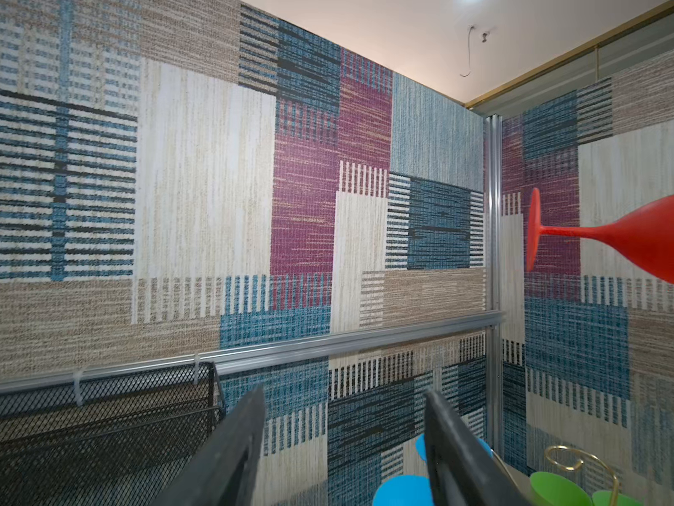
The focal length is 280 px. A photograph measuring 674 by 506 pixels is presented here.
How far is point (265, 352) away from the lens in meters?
0.47

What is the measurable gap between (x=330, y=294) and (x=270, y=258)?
0.479ft

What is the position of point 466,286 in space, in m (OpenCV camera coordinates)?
(0.381, 0.092, 0.825)

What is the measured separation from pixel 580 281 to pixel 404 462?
60.4cm

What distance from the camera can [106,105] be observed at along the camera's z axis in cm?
39.2

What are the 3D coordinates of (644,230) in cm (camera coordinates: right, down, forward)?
(23.6, -1.6, 21.1)

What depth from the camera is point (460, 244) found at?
31.60 inches

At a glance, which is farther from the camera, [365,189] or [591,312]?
[591,312]

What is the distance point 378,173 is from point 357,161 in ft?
0.19

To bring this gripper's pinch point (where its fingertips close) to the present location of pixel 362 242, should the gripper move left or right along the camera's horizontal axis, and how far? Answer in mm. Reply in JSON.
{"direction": "right", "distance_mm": 54}

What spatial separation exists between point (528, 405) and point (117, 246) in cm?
102.3

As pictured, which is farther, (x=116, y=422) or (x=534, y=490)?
(x=534, y=490)

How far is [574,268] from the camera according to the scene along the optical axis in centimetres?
69.7

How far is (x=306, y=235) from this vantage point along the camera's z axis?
552 mm

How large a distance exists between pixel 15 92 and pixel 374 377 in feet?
2.40

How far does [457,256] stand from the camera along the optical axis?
0.80m

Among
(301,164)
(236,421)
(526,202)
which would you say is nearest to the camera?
(236,421)

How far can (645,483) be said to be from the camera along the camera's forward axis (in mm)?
602

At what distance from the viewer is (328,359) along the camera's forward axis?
23.44 inches

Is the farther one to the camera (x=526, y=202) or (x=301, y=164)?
(x=526, y=202)

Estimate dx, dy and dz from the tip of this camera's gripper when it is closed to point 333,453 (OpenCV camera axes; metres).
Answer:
(-0.008, 0.344, 0.509)

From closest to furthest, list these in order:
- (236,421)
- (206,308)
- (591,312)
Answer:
(236,421)
(206,308)
(591,312)

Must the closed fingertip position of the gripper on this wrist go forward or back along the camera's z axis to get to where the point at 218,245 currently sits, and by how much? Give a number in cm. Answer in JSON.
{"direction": "forward", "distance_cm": 37.7}

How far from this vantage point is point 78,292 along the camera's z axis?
1.271 feet

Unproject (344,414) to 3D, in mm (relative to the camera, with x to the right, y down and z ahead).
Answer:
(17, 324, 619)

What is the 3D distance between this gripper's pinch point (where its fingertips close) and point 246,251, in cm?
43.4

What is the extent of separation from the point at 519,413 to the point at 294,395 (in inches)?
27.12
